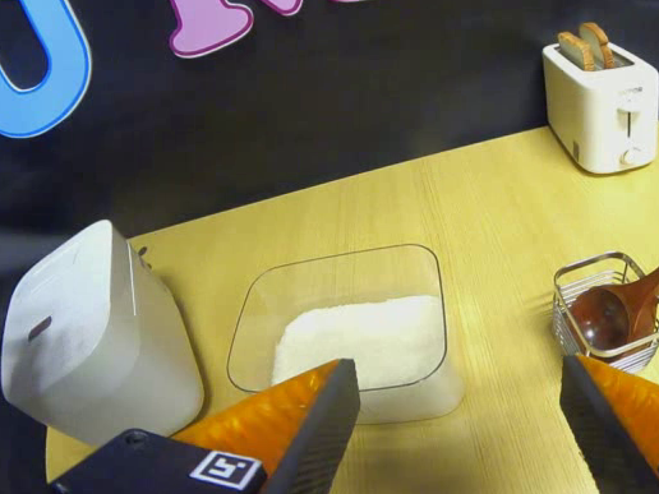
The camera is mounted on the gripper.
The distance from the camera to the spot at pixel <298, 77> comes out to 20.6 in.
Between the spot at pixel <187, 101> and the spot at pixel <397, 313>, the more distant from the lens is the spot at pixel <187, 101>.
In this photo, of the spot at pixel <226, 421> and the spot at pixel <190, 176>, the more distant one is the spot at pixel <190, 176>.
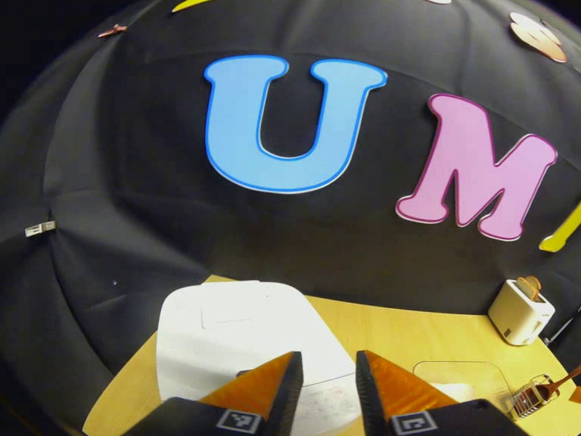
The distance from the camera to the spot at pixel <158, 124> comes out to 17.5 in.
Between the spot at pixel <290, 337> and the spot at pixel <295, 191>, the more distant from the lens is the spot at pixel <295, 191>.
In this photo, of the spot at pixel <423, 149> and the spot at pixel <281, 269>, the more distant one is the spot at pixel <281, 269>.
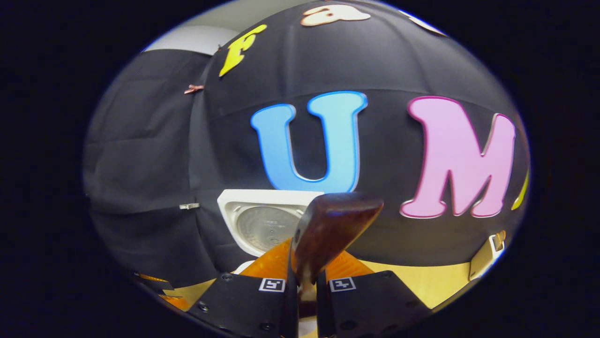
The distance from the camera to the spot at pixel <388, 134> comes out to 10.3 in.
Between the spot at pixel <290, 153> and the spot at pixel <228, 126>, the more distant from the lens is the spot at pixel <228, 126>.
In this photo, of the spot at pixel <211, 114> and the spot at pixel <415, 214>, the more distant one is the spot at pixel <211, 114>.
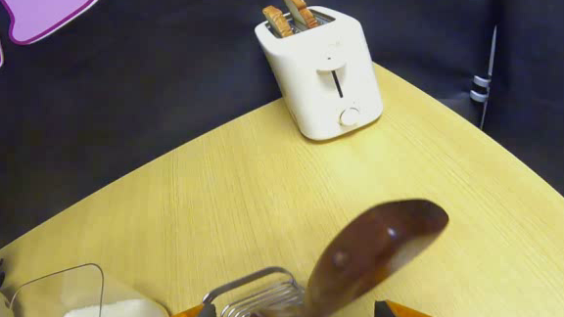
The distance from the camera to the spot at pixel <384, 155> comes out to 15.3 in.
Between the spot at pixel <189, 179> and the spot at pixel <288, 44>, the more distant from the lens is the spot at pixel <189, 179>.
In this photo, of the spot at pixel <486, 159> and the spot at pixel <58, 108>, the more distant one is the spot at pixel <58, 108>.
